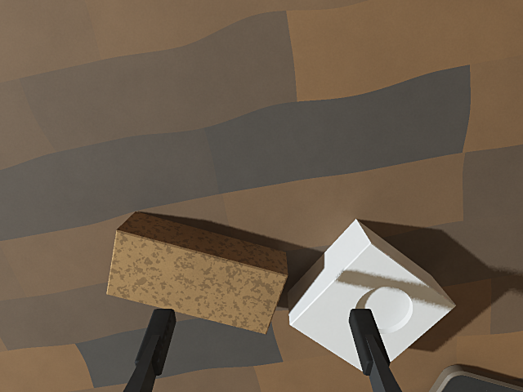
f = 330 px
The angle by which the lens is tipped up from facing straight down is 19°.
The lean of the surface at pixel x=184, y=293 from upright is 90°.
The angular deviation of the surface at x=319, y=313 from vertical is 90°.
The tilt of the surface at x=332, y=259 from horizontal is 90°.
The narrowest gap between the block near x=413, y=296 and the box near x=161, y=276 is 1.0cm.
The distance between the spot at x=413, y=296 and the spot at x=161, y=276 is 13.5cm.
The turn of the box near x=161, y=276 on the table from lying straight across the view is 16°.
